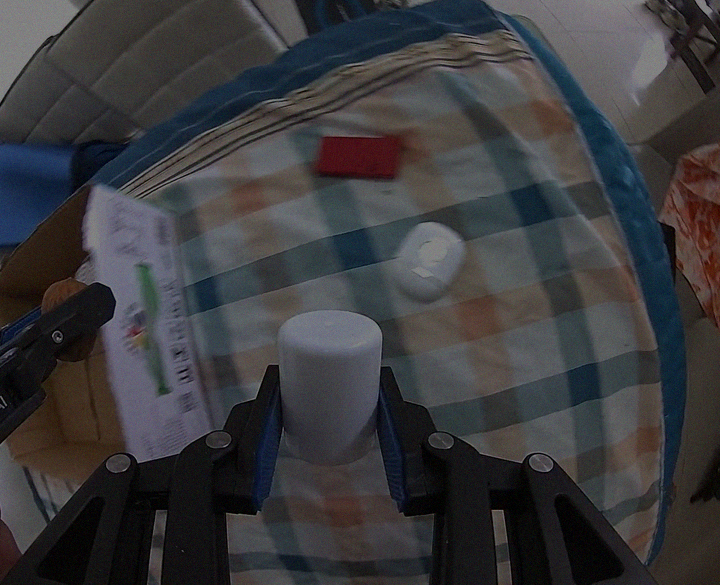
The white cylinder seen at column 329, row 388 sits 8 cm from the camera.
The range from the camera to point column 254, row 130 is 28 cm.
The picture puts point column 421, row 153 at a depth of 25 cm.
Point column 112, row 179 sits 31 cm from the camera.
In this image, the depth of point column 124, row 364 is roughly 19 cm.
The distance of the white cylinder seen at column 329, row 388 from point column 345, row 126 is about 24 cm.
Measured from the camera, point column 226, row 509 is 6 cm away.
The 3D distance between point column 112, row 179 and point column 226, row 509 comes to 41 cm.
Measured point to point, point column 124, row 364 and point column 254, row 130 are 23 cm apart.
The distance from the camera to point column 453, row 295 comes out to 24 cm.
